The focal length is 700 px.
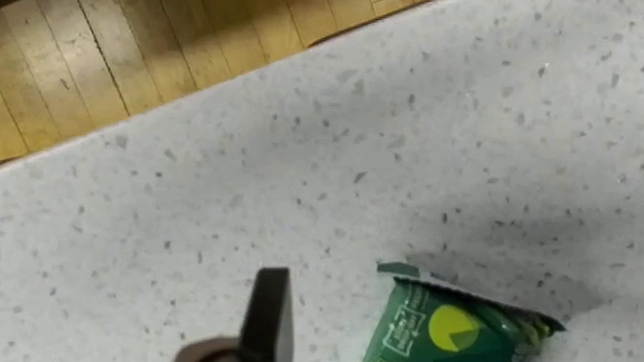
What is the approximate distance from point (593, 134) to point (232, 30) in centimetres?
92.2

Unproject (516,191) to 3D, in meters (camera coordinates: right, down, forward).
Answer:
(0.059, 0.003, 0.208)

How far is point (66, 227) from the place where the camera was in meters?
0.220

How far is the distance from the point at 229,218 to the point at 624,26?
128 mm

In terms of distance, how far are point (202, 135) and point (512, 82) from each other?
9.2 centimetres

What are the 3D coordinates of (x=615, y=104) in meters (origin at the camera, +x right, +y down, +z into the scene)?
(0.085, -0.022, 0.200)

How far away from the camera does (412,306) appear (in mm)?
197

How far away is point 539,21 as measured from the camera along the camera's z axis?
19.6 centimetres

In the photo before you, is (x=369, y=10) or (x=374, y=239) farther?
(x=369, y=10)

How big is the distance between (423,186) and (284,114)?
0.047 metres

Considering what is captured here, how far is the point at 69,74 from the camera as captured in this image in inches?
43.55

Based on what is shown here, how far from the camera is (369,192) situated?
0.692 feet

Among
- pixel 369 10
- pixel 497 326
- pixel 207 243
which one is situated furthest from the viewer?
pixel 369 10

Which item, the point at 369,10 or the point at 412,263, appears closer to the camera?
the point at 412,263

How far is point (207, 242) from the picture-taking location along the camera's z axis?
218 mm

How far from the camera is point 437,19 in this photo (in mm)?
198

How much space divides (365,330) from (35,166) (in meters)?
0.114

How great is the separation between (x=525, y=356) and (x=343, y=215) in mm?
68

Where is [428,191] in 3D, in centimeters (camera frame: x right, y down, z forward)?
(3.2, 0.3, 21.0)

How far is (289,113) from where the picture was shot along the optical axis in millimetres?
207

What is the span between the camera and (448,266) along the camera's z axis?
21.5cm

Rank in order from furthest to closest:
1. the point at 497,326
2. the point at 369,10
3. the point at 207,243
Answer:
the point at 369,10 > the point at 207,243 > the point at 497,326

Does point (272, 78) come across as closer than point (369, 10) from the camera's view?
Yes
